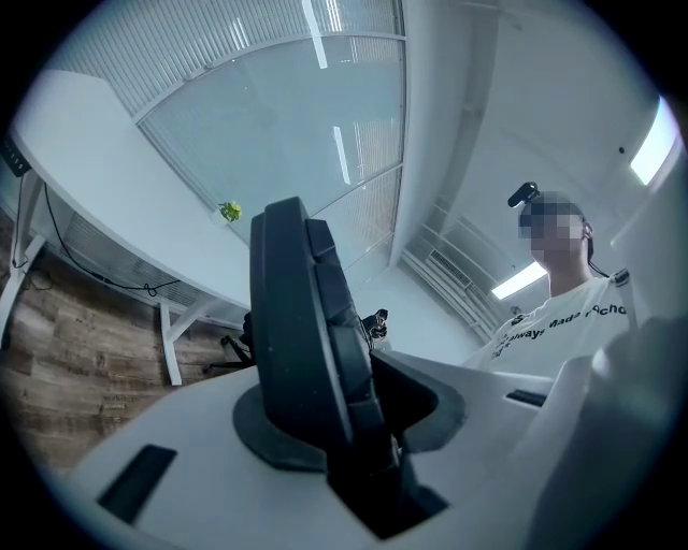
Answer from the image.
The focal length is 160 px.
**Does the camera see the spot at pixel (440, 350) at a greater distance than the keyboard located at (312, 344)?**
yes

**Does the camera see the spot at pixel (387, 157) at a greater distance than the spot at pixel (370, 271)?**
no

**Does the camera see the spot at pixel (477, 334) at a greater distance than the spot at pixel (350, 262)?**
yes

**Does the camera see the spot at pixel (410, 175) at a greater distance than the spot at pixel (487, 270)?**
no

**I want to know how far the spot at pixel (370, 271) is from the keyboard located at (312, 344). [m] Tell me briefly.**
2.64 metres

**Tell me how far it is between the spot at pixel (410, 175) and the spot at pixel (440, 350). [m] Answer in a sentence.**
They're about 2.91 metres apart.

